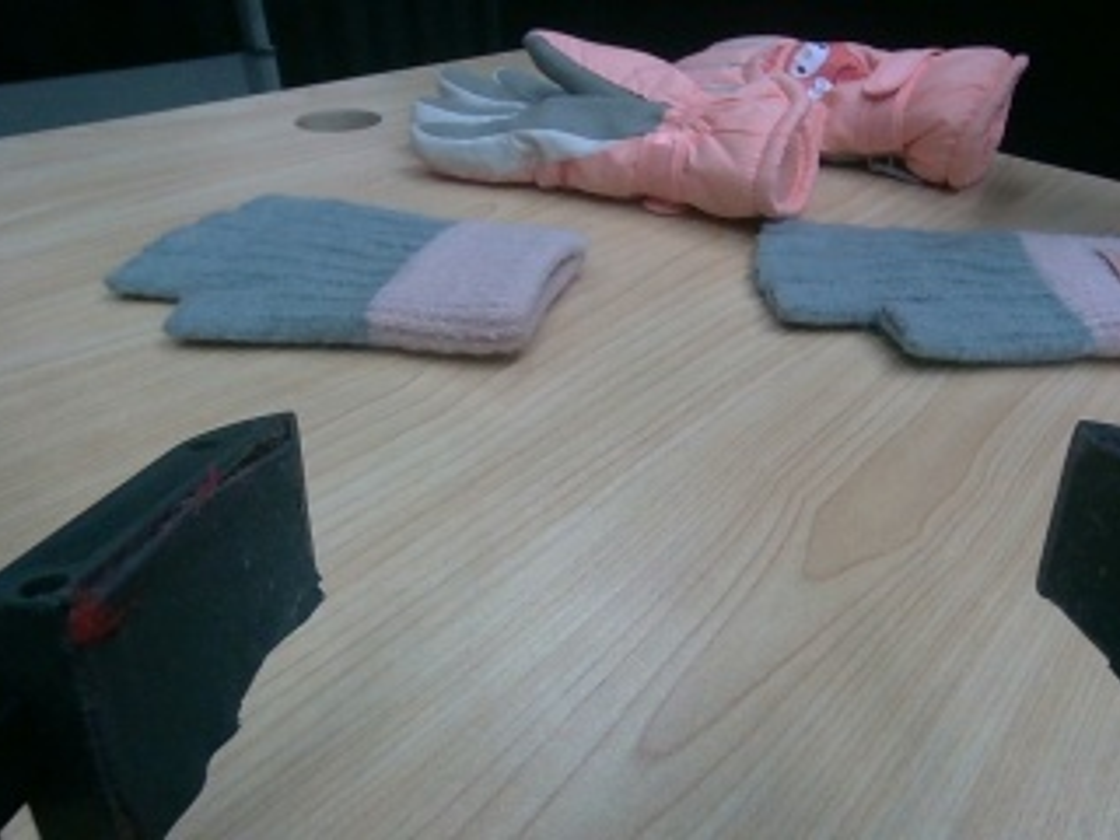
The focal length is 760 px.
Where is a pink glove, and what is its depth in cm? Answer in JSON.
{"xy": [918, 103], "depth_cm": 36.5}
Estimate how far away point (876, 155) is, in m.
0.39
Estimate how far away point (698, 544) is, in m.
0.18
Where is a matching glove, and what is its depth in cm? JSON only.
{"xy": [292, 271], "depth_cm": 26.5}
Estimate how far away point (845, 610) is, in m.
0.17
